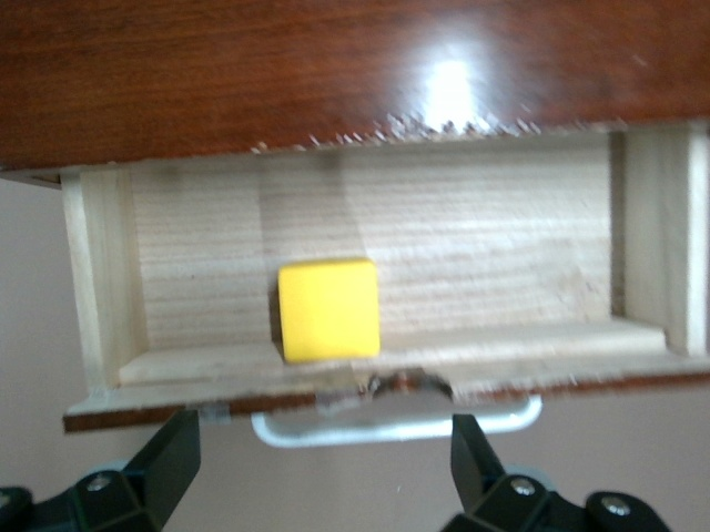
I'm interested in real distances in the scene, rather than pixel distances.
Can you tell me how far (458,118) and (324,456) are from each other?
12.92 inches

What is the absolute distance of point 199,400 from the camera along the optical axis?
20.4 cm

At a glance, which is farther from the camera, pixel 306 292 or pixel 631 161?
pixel 631 161

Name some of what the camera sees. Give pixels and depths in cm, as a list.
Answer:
- mahogany box [332, 68]: 17.2 cm
- yellow block [327, 310]: 21.7 cm

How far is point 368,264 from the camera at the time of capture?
0.712 ft

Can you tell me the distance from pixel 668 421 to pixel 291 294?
40.2cm

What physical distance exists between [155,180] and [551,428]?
39.3cm

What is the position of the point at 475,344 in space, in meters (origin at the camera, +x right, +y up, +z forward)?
(0.066, -0.043, 0.240)

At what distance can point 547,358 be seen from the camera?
0.233 metres

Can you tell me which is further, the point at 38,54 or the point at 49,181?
the point at 49,181

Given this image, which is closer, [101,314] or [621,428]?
[101,314]

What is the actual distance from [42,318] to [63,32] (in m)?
0.256

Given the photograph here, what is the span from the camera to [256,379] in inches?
8.64

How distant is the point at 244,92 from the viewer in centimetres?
17.2

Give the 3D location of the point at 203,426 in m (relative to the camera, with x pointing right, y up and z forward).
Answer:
(-0.140, -0.144, 0.388)

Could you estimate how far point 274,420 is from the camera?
0.253 m

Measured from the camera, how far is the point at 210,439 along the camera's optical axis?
388mm

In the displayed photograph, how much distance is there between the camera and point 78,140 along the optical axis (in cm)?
17.2
